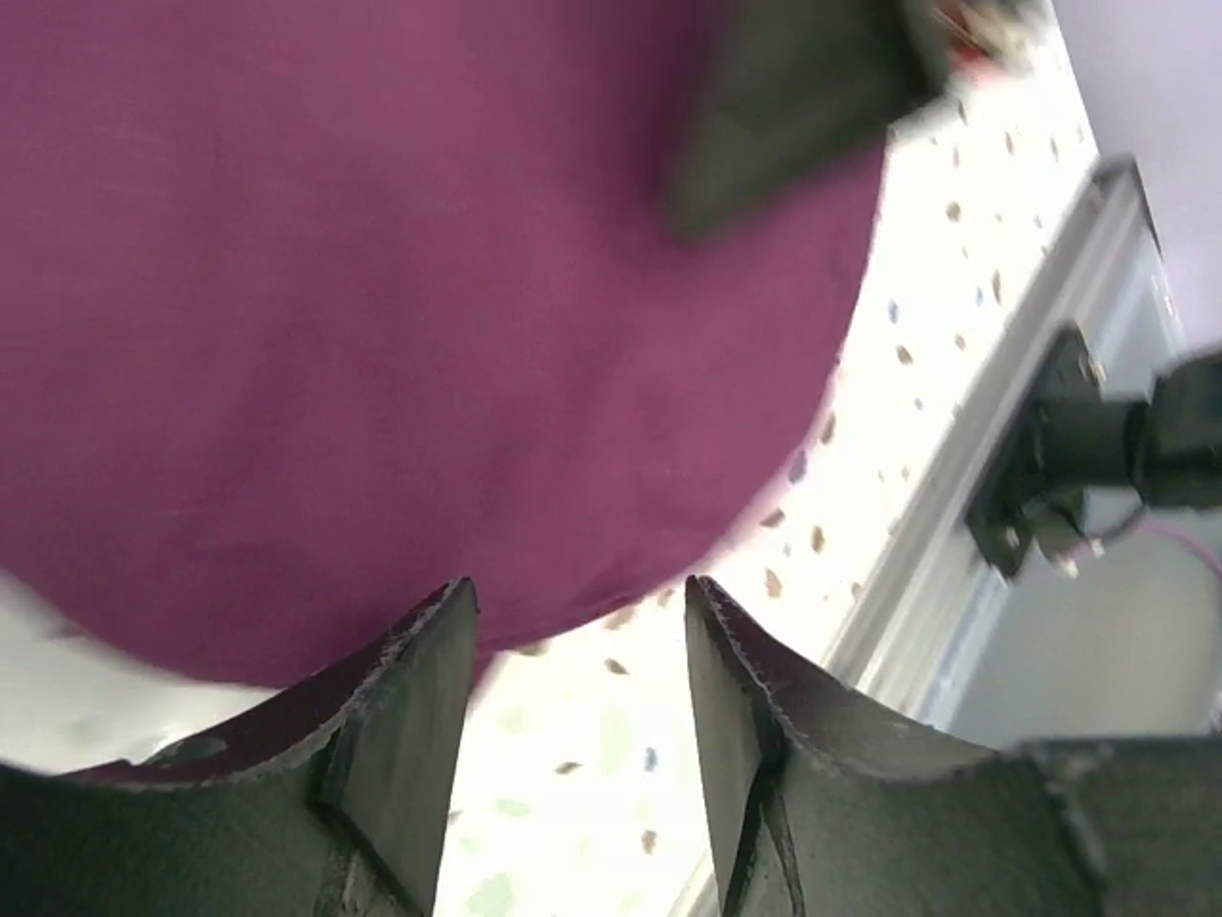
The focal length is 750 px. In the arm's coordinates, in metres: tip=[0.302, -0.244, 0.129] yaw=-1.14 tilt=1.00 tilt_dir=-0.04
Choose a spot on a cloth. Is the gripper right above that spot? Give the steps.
Cloth: at (363, 333)
Where the gripper would land: (450, 557)
Error right in the picture ≈ -0.024 m
Error up in the picture ≈ 0.057 m
Picture right, in the arm's axes = (cos(yaw), sin(yaw)) = (cos(-1.14), sin(-1.14)) = (0.418, -0.909)
Picture up, in the arm's axes = (-sin(yaw), cos(yaw)) = (0.909, 0.418)
Move = error right × picture right + error up × picture up = -0.024 × (0.418, -0.909) + 0.057 × (0.909, 0.418) = (0.042, 0.046) m
Target = tip + move = (0.302, -0.244) + (0.042, 0.046) = (0.344, -0.198) m
Length of the move = √(0.042² + 0.046²) = 0.062 m
Lined up (within 0.02 m)? 0.062 ≥ 0.02, so no
